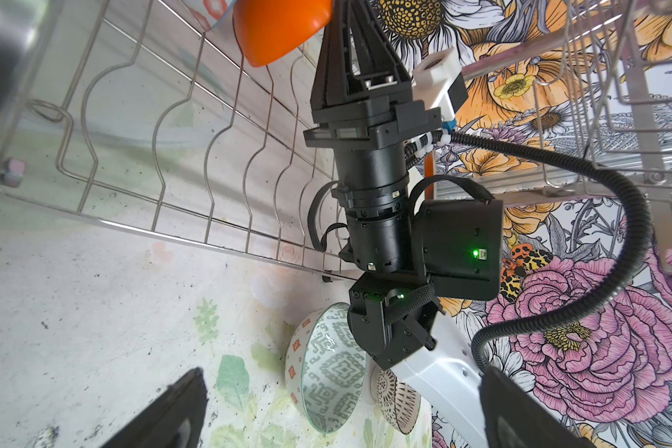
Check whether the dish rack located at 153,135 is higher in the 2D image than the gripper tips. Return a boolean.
True.

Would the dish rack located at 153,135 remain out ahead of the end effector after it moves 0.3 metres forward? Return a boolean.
False

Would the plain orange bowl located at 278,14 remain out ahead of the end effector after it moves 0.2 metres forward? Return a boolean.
False

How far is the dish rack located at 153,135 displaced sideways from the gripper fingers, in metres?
Left by 0.145 metres.

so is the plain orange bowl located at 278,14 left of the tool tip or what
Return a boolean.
True

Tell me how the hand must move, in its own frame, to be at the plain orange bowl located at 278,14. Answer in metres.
Left by 0.042 metres; up by 0.122 metres; forward by 0.167 metres.

